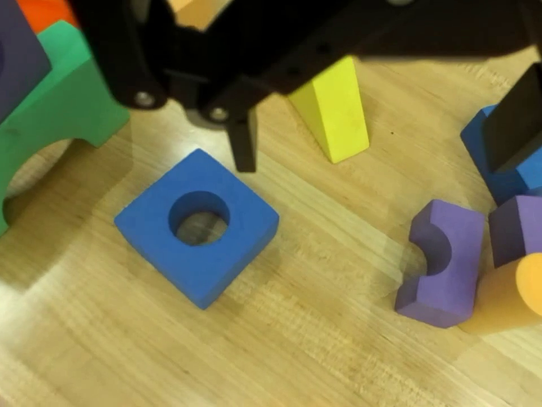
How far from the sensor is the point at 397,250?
23.8 cm

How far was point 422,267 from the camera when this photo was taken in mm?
234

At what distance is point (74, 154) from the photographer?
248 mm

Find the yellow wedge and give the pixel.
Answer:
(340,119)

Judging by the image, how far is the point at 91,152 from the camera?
0.818ft

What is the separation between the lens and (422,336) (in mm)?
220

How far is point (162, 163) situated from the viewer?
249 mm

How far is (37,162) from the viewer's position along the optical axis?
0.803ft

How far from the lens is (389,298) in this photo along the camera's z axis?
22.7 cm

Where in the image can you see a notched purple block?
[458,259]
